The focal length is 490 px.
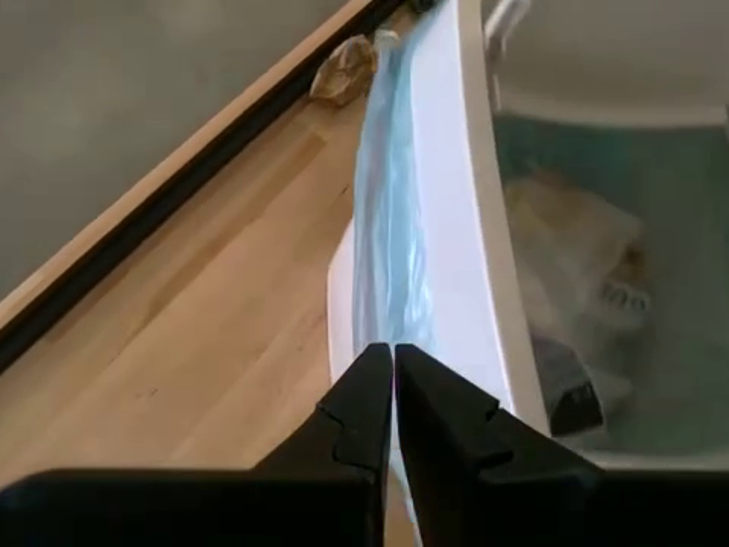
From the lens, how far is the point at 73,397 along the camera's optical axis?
37.7 centimetres

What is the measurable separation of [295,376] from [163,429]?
11.5 centimetres

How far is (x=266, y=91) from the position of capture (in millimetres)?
480

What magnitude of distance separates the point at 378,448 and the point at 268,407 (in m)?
0.375

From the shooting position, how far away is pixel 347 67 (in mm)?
506

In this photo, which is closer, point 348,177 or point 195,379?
point 195,379

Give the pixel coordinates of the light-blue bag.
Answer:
(394,230)

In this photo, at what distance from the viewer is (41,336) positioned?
0.382 metres

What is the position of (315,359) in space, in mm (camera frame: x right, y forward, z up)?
(-45, 438, -77)

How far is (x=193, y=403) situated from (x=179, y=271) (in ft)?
0.377

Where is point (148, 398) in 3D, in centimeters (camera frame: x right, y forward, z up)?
(-17.7, 39.1, -10.2)

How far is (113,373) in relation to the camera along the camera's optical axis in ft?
1.277

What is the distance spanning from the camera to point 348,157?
503 mm

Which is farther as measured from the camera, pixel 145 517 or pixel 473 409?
pixel 473 409

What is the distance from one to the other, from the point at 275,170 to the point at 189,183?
3.28 inches

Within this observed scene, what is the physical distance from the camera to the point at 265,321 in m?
0.435

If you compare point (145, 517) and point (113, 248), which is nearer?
point (145, 517)

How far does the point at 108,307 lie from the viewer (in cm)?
40.2
